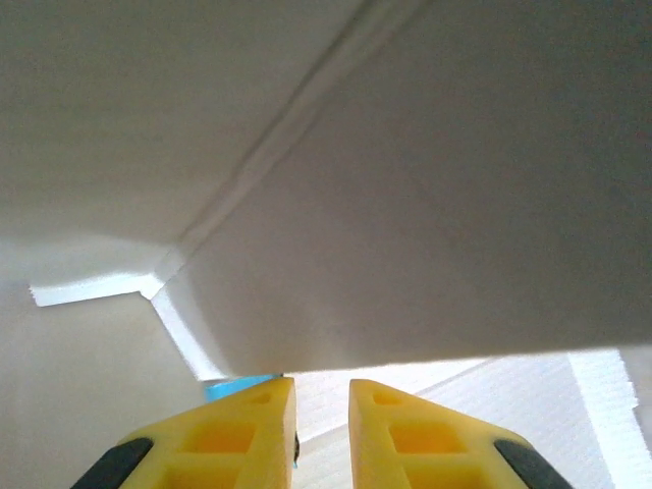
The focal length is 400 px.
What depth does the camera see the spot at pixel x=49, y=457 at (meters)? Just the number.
0.095
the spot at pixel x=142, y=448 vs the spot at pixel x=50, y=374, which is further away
spot at pixel x=50, y=374
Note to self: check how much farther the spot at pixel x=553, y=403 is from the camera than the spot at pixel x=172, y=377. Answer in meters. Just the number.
0.084
